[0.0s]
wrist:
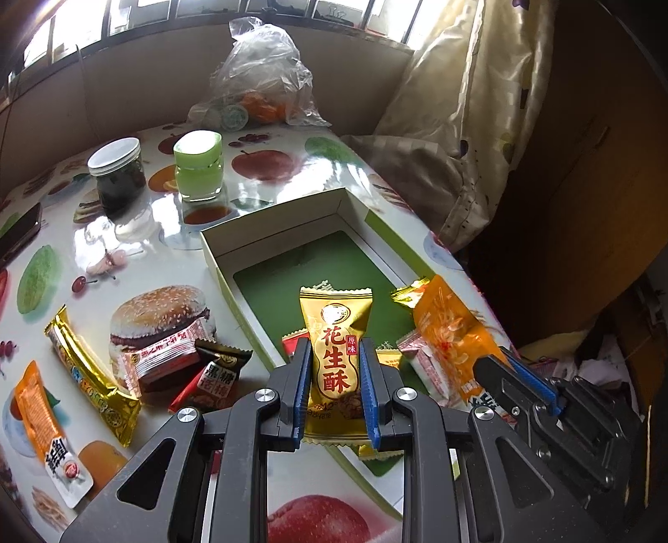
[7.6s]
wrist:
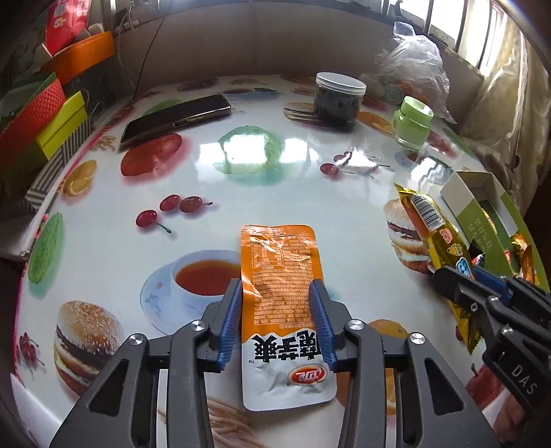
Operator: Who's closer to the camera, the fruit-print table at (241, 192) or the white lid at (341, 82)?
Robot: The fruit-print table
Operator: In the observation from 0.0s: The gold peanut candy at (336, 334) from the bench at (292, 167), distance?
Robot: ~26.6 cm
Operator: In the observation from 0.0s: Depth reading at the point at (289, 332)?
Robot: ~18.3 cm
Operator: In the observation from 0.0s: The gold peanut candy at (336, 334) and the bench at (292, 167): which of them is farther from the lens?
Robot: The bench
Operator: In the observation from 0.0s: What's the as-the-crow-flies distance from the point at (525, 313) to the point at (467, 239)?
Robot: ~45.5 cm
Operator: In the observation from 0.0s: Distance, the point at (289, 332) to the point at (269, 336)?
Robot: ~1.4 cm
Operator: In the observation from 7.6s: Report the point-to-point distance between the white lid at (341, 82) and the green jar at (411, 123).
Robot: ~10.8 cm
